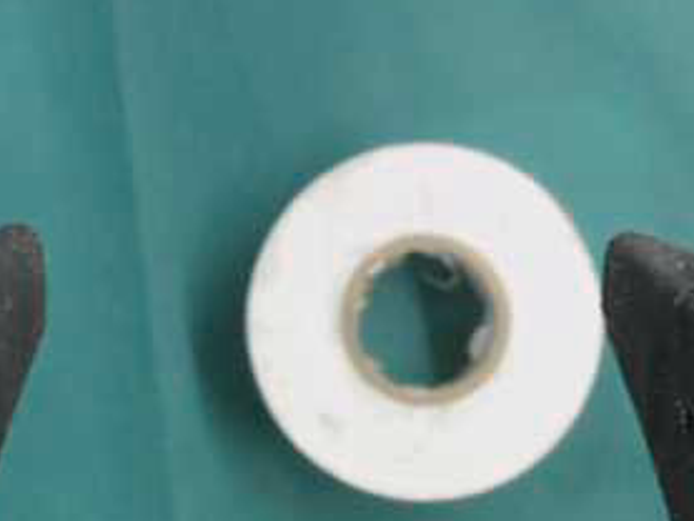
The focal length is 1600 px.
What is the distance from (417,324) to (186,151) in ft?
0.216

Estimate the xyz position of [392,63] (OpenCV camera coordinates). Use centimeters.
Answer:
(1.0, -4.6, 36.9)

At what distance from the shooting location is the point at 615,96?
1.221 feet

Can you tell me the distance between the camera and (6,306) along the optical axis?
149 mm

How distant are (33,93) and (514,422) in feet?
0.431

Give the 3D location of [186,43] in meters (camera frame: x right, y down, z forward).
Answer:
(-0.037, -0.050, 0.366)

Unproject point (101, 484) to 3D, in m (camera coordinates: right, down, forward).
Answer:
(-0.055, 0.050, 0.359)

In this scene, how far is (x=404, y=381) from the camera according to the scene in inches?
14.36

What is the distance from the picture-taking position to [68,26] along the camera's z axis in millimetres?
365

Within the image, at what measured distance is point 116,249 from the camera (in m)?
0.362

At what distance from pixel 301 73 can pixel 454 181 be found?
0.152 ft

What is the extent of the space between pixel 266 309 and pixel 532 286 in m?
0.058

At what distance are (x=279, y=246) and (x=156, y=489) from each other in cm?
6.3

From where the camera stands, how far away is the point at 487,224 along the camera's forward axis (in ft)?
1.145

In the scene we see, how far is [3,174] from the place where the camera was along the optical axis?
362 millimetres

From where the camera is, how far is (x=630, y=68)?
1.223 feet

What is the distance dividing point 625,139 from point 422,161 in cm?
5.4

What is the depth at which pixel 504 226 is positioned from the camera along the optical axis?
349mm
